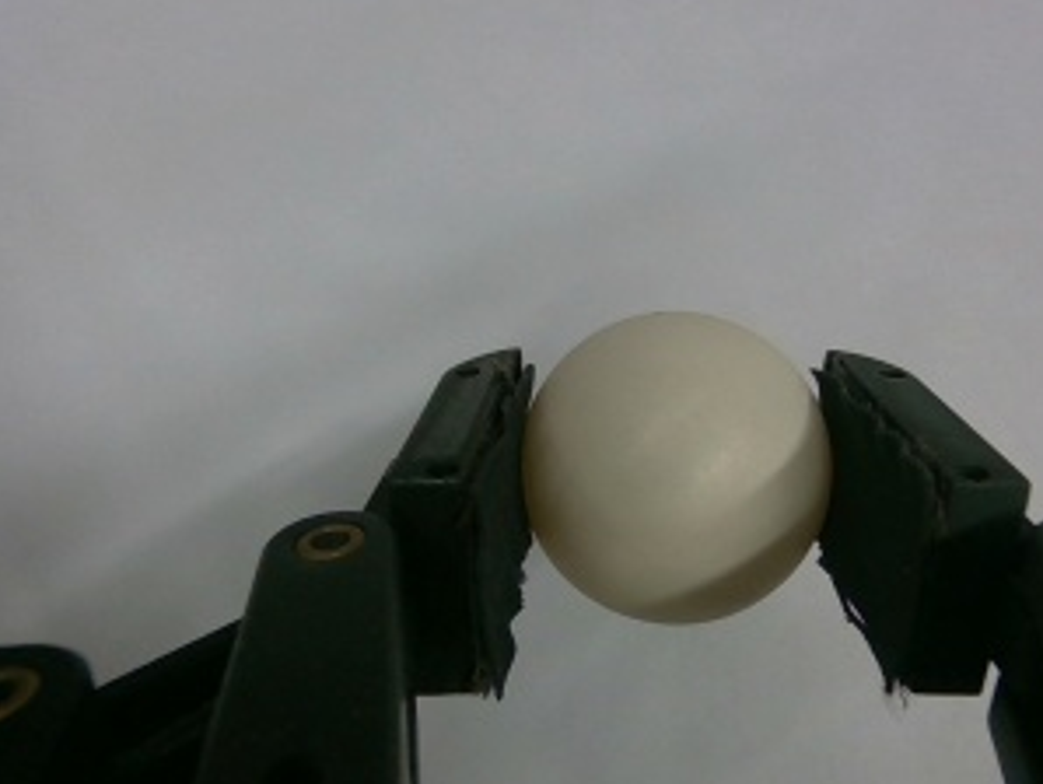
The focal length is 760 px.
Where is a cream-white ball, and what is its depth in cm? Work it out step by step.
Location: (677, 439)
Edges: (679, 313), (679, 621)
Size in the image = 621 - 313 = 308 px
True size ≈ 3.4 cm
Distance from the camera = focal length * true size / size in the image = 760 * 3.4 / 308 = 8.4 cm
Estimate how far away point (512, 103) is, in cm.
21.4
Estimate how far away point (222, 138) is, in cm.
20.1
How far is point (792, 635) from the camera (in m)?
0.177
